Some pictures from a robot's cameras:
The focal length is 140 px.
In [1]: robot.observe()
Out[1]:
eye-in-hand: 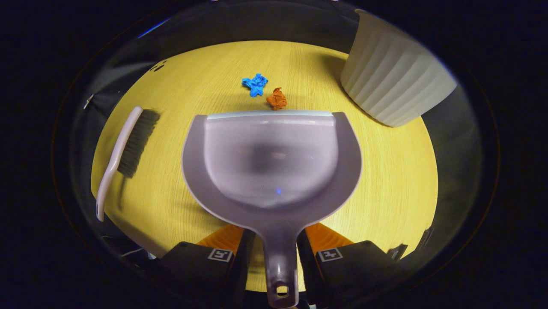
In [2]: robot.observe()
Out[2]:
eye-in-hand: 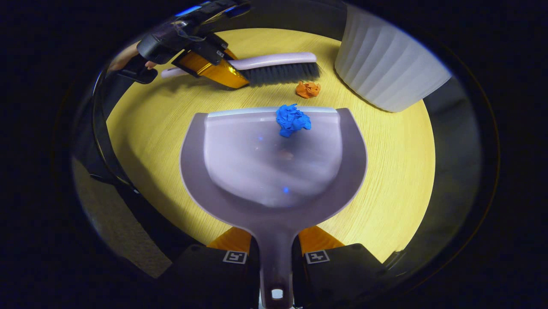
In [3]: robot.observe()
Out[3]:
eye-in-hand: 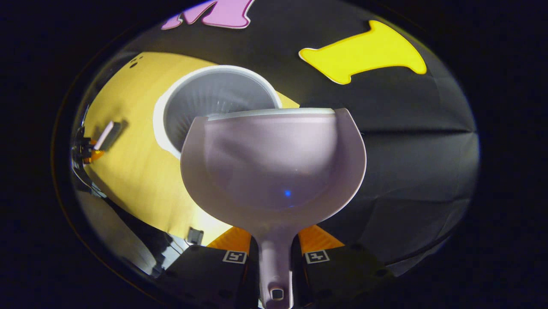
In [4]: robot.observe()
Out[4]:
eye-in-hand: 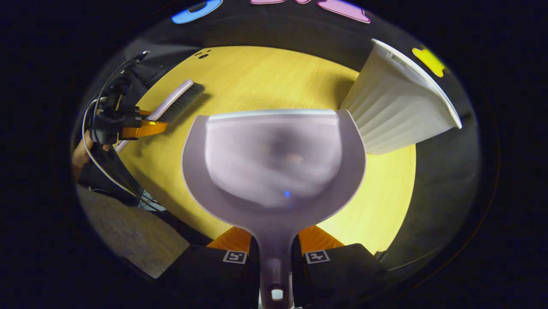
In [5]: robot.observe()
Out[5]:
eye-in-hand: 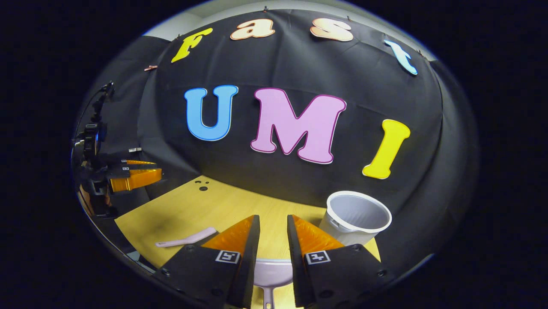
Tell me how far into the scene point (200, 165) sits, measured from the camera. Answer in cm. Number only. 66.1
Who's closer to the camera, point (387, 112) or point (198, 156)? point (387, 112)
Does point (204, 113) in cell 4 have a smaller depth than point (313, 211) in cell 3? no
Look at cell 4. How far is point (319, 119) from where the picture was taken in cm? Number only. 16.1
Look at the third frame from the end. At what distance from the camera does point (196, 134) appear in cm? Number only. 15.0
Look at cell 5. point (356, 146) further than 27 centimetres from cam yes
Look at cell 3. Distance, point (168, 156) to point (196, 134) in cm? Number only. 32.6
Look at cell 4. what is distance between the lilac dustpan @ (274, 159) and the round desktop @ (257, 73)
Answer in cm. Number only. 34.9
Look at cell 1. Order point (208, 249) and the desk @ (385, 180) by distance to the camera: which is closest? point (208, 249)
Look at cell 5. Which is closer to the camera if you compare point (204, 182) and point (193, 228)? point (193, 228)
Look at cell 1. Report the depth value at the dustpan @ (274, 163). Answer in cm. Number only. 15.8
